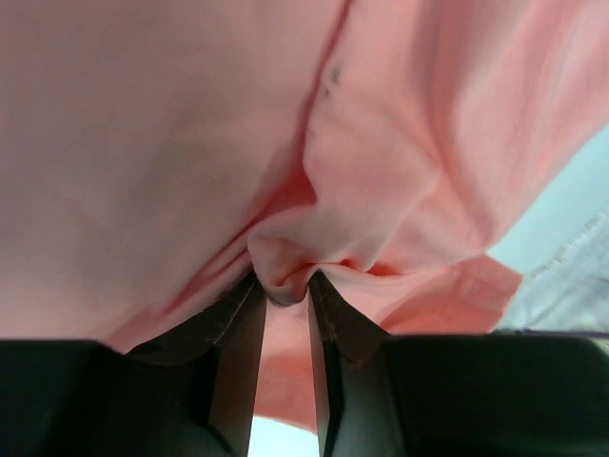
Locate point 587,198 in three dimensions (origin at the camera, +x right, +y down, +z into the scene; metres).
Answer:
(0.174, -0.022, 0.223)

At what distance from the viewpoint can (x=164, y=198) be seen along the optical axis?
10.9 cm

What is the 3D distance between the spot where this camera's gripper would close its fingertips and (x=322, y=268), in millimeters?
15

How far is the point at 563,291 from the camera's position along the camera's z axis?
327 mm

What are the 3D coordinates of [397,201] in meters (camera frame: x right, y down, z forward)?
(0.039, -0.013, 0.148)

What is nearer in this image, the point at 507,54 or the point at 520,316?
the point at 507,54

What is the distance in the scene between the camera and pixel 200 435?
0.067 m

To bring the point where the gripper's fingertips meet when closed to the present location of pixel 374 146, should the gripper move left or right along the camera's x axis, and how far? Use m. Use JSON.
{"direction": "right", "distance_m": 0.032}

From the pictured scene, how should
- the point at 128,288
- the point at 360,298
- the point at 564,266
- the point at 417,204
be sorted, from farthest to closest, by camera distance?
1. the point at 564,266
2. the point at 360,298
3. the point at 417,204
4. the point at 128,288

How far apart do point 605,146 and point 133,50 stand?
222 millimetres

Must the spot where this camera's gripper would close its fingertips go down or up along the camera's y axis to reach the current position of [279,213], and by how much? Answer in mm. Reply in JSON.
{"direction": "up", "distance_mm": 24}

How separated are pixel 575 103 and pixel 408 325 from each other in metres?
0.133

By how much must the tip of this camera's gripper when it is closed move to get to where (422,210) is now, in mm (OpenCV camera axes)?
(60, -28, 16)

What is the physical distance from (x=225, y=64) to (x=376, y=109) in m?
0.056

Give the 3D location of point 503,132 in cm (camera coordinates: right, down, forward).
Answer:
(8.8, -4.4, 15.9)

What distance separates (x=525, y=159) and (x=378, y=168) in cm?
8.3

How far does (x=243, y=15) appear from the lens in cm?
8.5

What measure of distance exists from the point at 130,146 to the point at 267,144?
38 millimetres

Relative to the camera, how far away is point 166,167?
102 mm

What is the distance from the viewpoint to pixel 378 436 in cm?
4.3

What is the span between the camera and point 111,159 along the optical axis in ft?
0.312

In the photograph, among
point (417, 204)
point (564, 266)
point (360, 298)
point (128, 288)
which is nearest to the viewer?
point (128, 288)

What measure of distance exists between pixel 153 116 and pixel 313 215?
0.065m

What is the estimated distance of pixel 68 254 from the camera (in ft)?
0.356

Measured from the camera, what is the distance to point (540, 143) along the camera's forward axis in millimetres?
172

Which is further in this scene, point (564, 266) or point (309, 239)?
point (564, 266)

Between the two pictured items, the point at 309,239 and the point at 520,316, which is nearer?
the point at 309,239
